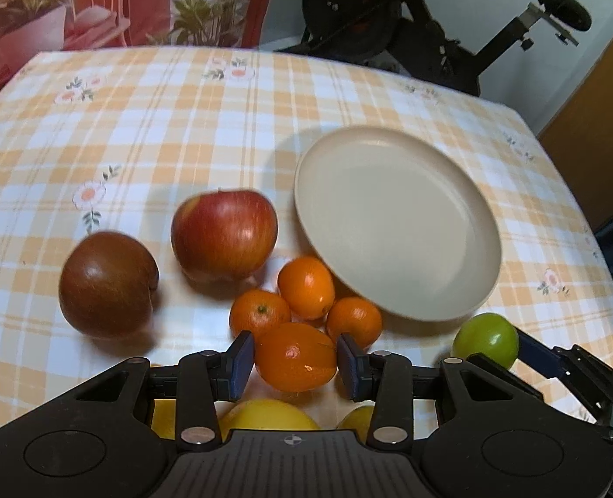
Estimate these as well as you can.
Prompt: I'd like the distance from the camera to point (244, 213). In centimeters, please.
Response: 18.1 cm

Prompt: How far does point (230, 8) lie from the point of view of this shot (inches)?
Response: 27.0 in

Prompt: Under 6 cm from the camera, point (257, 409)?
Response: no

